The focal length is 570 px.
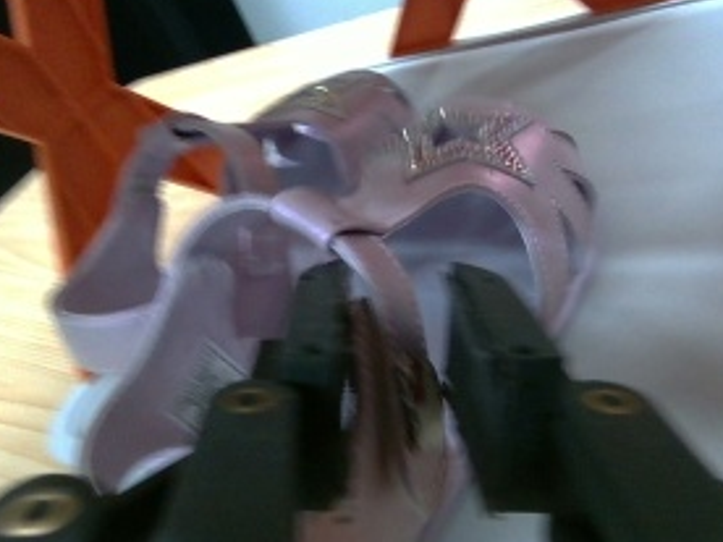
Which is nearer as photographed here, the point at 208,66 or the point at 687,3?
the point at 687,3

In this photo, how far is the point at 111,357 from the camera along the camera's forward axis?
12.7cm

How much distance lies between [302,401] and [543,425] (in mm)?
31

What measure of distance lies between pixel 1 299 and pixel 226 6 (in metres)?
1.177

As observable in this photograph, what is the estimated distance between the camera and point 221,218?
0.110 m

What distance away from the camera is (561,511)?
0.071m

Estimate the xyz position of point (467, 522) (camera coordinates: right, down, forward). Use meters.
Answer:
(0.024, 0.056, 0.127)

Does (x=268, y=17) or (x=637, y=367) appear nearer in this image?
(x=637, y=367)

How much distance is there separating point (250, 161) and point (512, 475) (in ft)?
0.328

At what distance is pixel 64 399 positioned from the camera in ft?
0.774

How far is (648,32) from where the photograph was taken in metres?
0.233

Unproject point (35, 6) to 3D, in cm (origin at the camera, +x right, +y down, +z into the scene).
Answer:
(-11.5, -9.4, 19.8)

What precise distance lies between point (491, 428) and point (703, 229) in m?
0.115

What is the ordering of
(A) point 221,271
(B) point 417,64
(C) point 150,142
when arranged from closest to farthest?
(A) point 221,271
(C) point 150,142
(B) point 417,64

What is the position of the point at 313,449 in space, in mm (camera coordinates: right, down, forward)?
(-6, 23, 73)

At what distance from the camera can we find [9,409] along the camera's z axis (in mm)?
248

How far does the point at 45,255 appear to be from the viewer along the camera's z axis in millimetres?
352

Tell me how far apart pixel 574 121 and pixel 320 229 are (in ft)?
0.496

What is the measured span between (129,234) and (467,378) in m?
0.131

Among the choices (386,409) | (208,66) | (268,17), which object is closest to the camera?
(386,409)

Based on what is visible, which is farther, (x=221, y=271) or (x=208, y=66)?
(x=208, y=66)

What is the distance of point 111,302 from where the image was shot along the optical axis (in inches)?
6.44

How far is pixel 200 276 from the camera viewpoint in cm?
11.4
